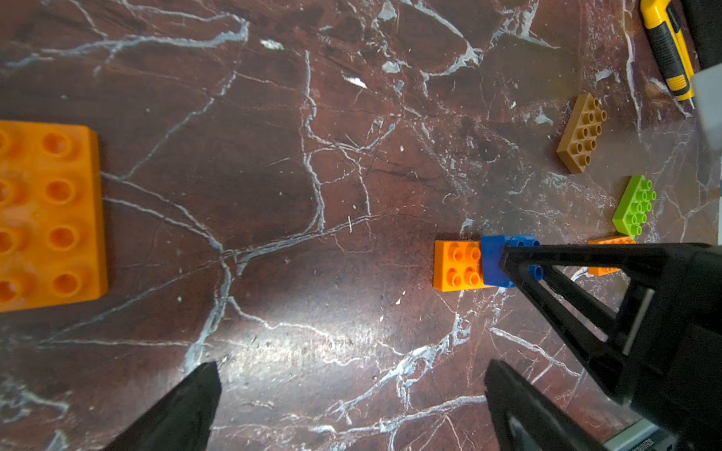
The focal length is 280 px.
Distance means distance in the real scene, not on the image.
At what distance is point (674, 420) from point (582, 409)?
0.782ft

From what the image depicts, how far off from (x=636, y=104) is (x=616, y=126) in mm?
54

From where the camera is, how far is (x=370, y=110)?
168 millimetres

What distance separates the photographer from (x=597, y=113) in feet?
0.870

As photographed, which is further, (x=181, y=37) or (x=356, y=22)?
(x=356, y=22)

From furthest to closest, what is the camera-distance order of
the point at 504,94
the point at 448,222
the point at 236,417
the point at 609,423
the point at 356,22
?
the point at 609,423
the point at 504,94
the point at 448,222
the point at 356,22
the point at 236,417

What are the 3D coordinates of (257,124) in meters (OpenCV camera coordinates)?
(-0.053, -0.049, 0.139)

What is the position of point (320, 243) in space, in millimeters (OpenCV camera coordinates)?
(-24, 9, 157)

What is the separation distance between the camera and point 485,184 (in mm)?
216

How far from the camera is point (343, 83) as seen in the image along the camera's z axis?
159mm

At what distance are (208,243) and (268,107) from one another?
0.233ft

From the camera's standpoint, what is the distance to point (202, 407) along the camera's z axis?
0.084 m

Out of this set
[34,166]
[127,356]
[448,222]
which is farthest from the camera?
[448,222]

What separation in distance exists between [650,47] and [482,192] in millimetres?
326

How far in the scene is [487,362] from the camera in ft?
0.738

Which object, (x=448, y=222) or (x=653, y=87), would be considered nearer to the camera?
(x=448, y=222)

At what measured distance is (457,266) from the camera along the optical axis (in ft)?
0.622

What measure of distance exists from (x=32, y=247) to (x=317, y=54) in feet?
0.482

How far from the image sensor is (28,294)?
96 millimetres

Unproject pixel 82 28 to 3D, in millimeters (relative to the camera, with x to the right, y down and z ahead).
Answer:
(-114, -76, 106)

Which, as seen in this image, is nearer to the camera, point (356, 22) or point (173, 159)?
point (173, 159)

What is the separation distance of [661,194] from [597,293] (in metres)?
0.179

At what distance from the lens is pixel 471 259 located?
0.194 meters
